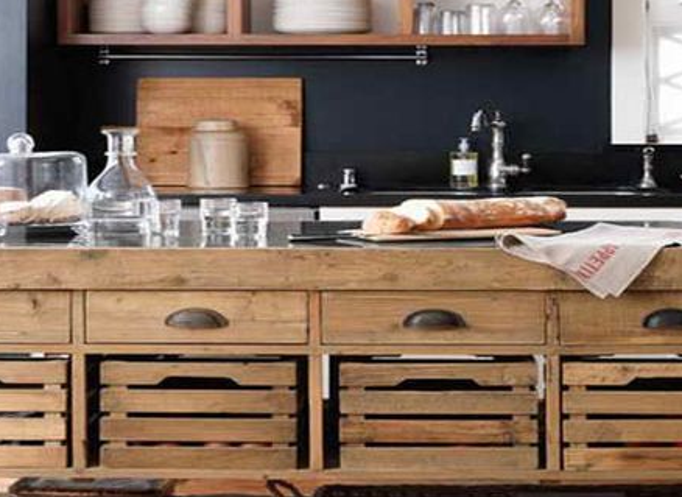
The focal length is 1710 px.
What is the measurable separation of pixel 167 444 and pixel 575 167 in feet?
10.4

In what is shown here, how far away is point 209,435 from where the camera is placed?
364 cm

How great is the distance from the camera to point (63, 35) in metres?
6.19

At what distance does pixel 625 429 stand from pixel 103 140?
3.41 m

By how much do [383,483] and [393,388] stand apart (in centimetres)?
55

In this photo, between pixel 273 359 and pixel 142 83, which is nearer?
pixel 273 359

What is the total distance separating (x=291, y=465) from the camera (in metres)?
3.65

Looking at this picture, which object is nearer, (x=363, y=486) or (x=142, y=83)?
(x=363, y=486)

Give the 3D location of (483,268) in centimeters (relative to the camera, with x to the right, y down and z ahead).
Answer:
(30, 4, 359)

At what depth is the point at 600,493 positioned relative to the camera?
4.04 m

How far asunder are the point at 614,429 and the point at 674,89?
311 cm

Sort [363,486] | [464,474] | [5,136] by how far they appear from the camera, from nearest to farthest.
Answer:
[464,474]
[363,486]
[5,136]

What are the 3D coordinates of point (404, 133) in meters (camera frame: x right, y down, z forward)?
(0.24, -0.44, 6.55)

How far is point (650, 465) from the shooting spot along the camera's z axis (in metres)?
3.61

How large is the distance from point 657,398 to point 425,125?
119 inches

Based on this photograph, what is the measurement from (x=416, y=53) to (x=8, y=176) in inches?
110

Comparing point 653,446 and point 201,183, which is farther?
point 201,183

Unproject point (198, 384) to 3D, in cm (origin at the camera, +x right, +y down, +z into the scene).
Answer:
(-32, 31, 388)

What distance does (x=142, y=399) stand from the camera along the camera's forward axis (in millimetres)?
3661

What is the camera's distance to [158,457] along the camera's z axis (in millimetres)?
3649

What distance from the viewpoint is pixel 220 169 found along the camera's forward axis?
6.32 metres

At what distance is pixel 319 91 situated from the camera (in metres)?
6.53

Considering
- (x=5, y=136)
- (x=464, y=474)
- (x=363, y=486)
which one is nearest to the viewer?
(x=464, y=474)
